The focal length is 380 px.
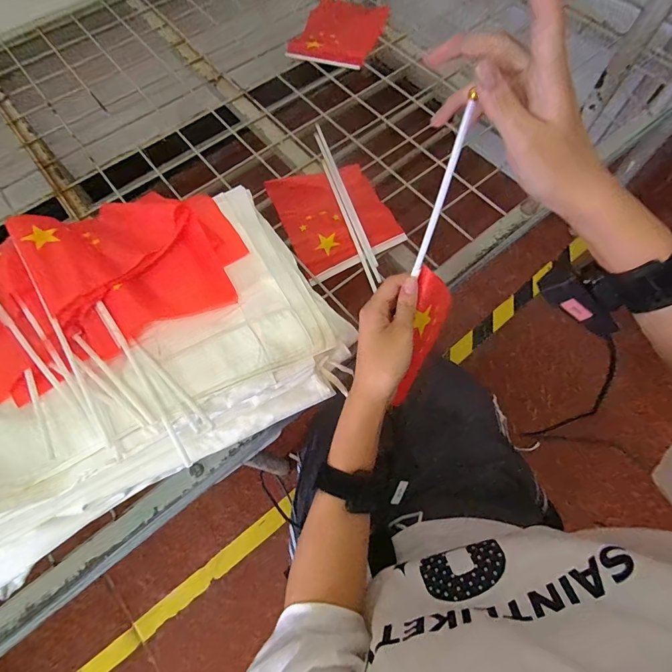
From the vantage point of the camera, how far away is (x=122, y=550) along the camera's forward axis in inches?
14.79

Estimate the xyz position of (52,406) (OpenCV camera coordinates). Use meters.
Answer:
(-0.256, 0.064, 0.346)

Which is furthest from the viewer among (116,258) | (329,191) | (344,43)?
(344,43)

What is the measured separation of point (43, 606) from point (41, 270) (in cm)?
32.0

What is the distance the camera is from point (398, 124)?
0.604 metres

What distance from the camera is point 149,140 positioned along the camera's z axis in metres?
0.601

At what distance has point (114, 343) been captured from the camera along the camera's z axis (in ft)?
1.230

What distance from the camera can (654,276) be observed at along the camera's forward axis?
0.882 feet

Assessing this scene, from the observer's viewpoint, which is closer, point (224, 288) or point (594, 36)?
point (224, 288)

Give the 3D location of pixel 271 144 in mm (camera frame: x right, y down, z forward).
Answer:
(-101, -299, 601)

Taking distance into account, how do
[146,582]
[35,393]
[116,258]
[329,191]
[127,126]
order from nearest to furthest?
[35,393] → [116,258] → [329,191] → [127,126] → [146,582]

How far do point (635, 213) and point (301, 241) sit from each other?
1.170ft

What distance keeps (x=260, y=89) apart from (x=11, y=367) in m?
0.551

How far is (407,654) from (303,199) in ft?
1.634

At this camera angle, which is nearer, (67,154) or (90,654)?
(67,154)

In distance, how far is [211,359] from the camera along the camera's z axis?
37.3 centimetres

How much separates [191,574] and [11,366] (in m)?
0.560

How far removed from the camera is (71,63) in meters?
0.682

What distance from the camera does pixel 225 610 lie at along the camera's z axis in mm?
735

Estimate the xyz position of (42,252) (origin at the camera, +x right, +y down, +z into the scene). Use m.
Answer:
(-0.304, -0.087, 0.398)

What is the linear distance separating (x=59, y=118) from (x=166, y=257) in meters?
0.424

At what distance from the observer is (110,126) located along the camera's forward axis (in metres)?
0.616
